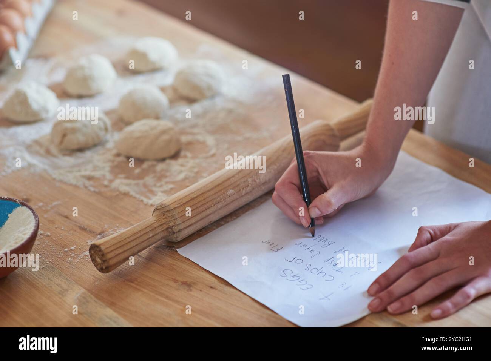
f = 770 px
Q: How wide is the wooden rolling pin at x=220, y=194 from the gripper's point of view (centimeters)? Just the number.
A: 4.2
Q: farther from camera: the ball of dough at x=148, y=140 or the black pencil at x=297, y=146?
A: ball of dough
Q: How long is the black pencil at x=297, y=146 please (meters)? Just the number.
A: 0.162
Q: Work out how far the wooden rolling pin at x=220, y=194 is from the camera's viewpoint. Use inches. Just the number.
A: 31.7
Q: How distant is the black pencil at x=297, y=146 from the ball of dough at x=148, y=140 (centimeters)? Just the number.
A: 23.6
